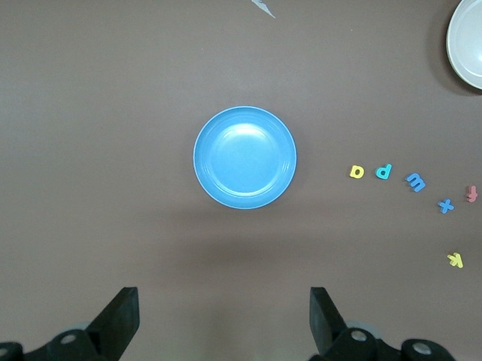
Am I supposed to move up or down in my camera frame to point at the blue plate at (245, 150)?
Up.

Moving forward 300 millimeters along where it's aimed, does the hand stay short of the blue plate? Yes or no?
Yes.

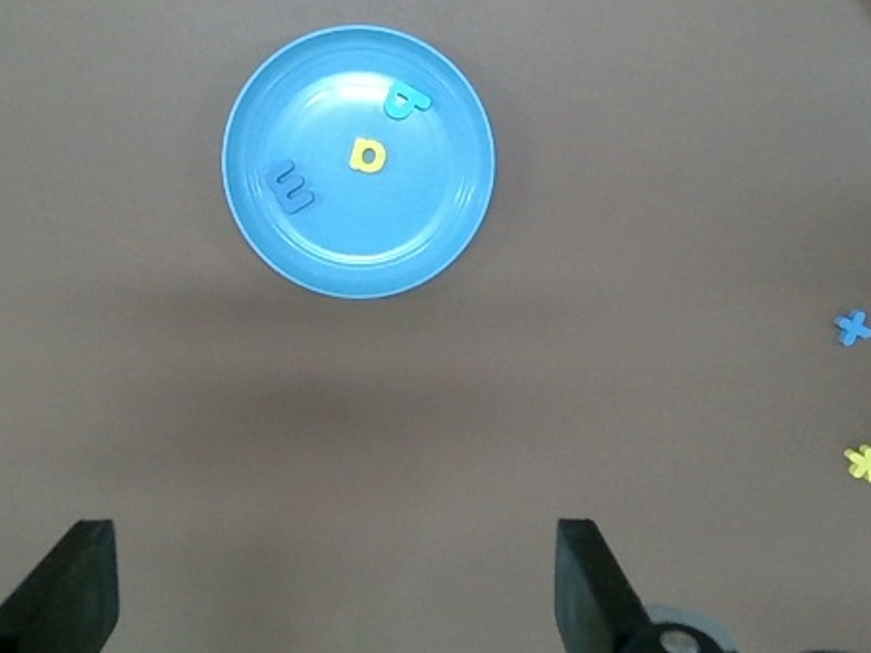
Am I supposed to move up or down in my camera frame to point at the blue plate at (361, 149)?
Up.

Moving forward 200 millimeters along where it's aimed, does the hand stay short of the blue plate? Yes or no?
Yes.

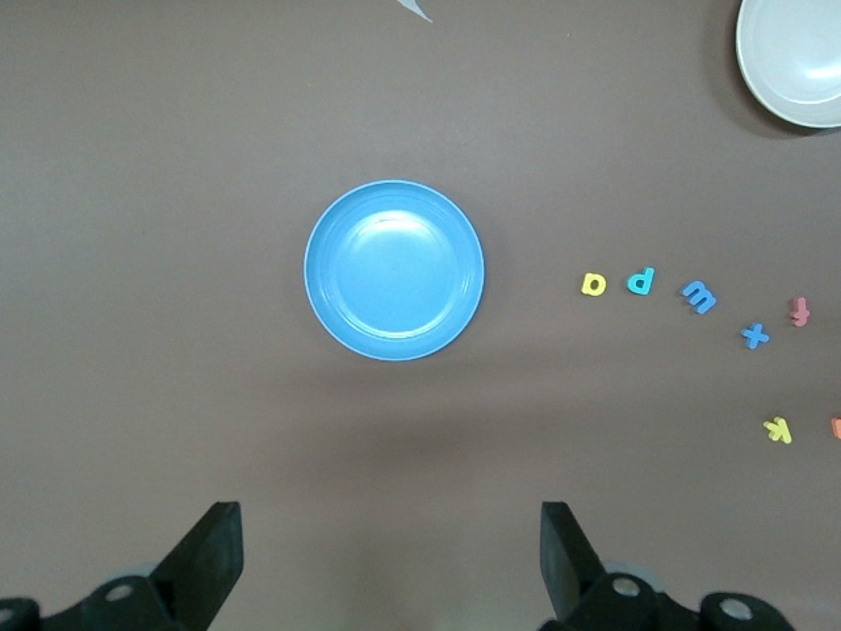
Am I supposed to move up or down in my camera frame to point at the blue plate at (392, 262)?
Up.

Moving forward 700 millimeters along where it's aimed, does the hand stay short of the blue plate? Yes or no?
No.

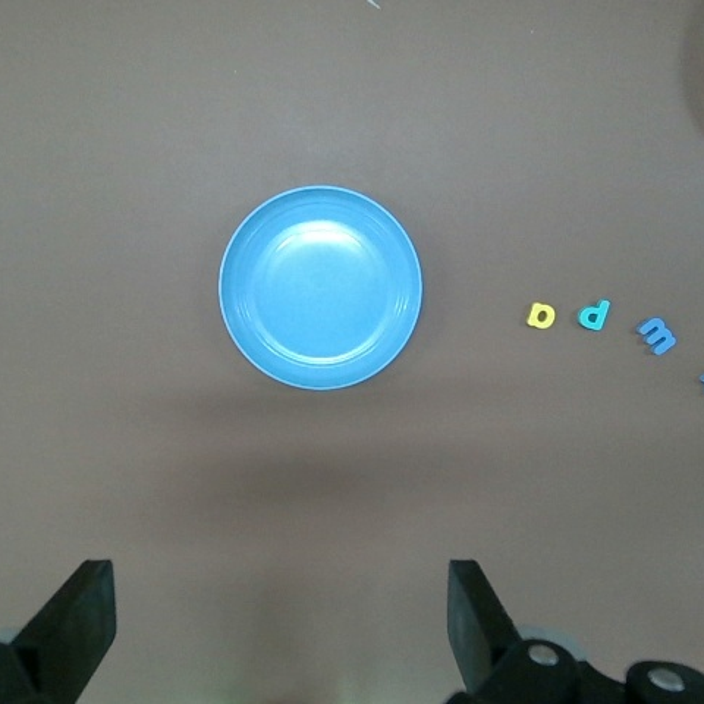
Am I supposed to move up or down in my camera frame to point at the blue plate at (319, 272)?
Up.

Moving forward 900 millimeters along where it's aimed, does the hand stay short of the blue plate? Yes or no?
No.

